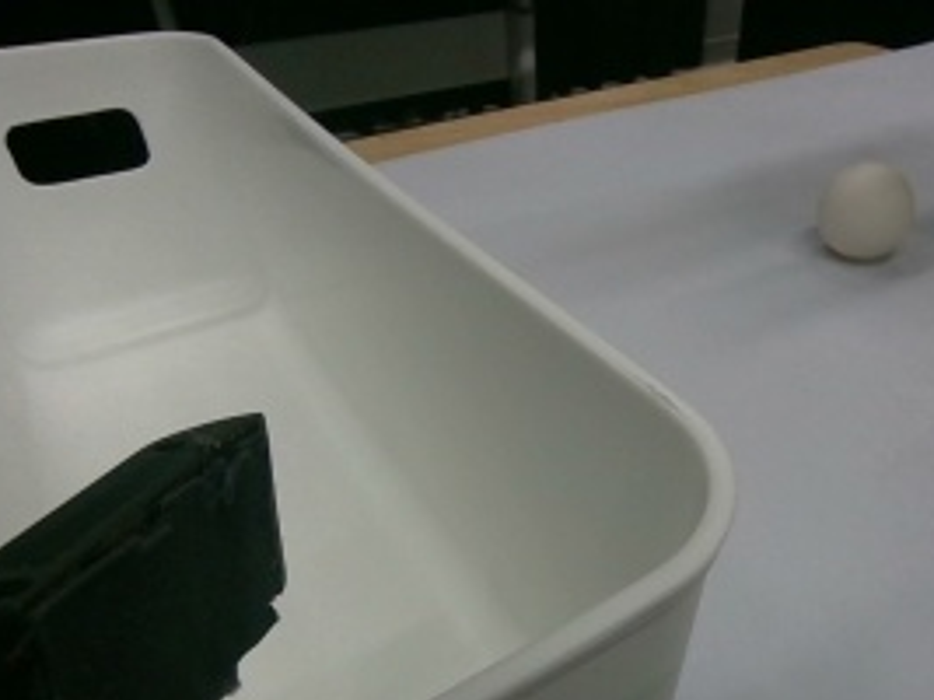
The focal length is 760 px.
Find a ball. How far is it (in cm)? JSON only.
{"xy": [865, 211], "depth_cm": 31.4}
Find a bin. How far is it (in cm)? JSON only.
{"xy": [365, 435], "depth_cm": 23.1}
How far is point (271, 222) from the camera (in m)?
0.248
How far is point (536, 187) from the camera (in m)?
0.392
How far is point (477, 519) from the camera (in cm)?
17.7
